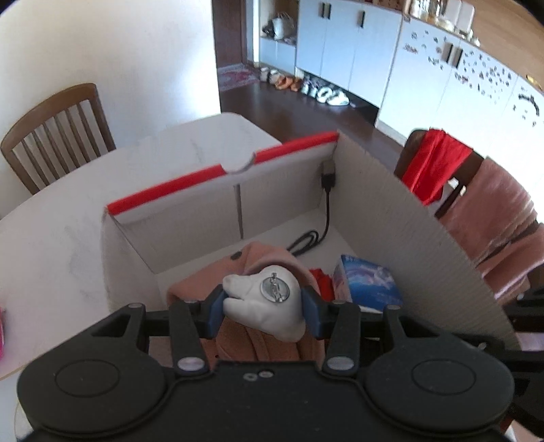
1. Which is at less depth: pixel x=75, y=354 or pixel x=328, y=169?
pixel x=75, y=354
2. Any idea how far the white moulded hook at pixel x=262, y=299 is from pixel x=75, y=354? Report lengths in cm.
about 9.3 centimeters
3. How far from the white table at pixel x=51, y=238 is pixel x=163, y=204? Report lengths in cm.
about 25.2 centimeters
4. Need depth of the white table at pixel x=51, y=238 from the camera. Report lengths in cm.
about 26.8 centimeters
5. How much distance separates the camera from the white moulded hook at pixel x=262, y=299? Report lengths in cm.
about 12.7 centimeters
6. does pixel x=62, y=118 sit further than 40 centimeters away from the lens
yes
7. depth of pixel x=374, y=279
Report lengths in cm.
about 18.7 centimeters
